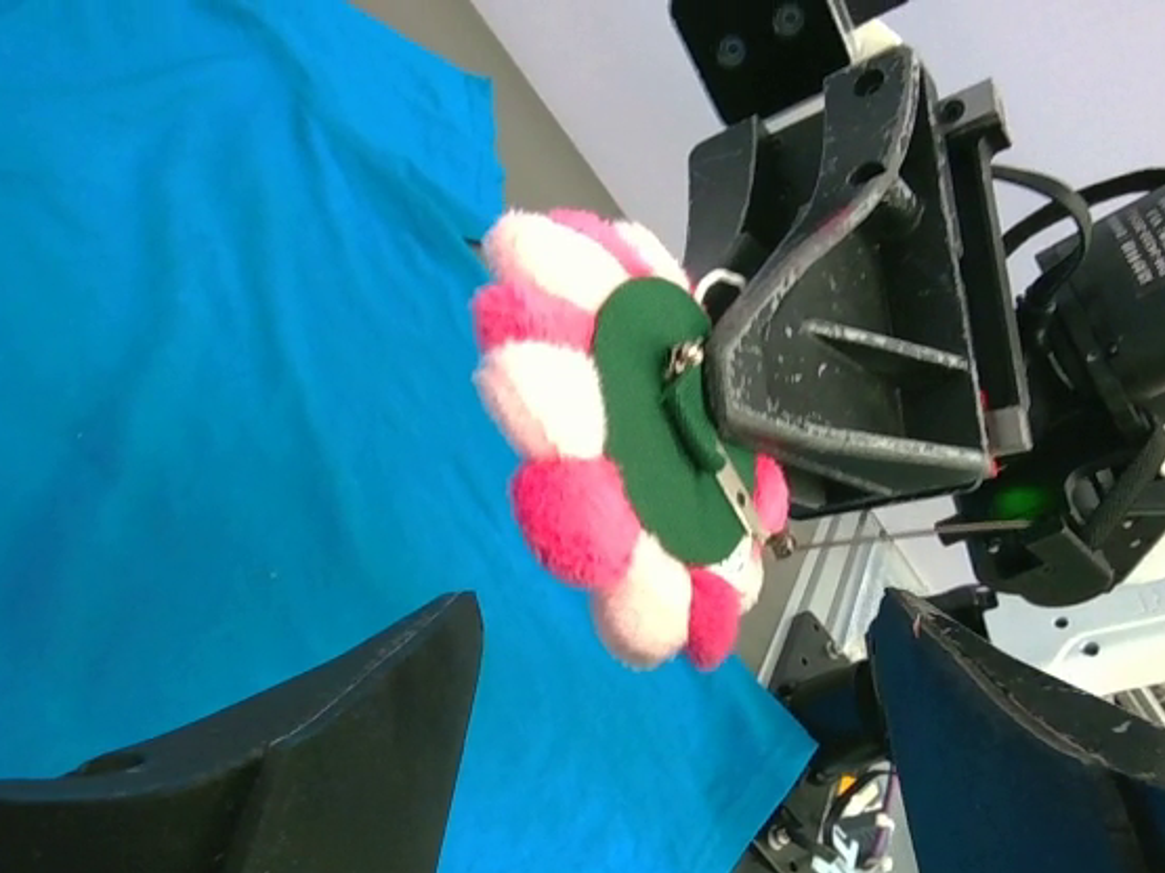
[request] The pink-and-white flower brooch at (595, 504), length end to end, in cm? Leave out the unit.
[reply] 6.8
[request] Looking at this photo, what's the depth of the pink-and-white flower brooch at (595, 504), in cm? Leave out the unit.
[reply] 9.6
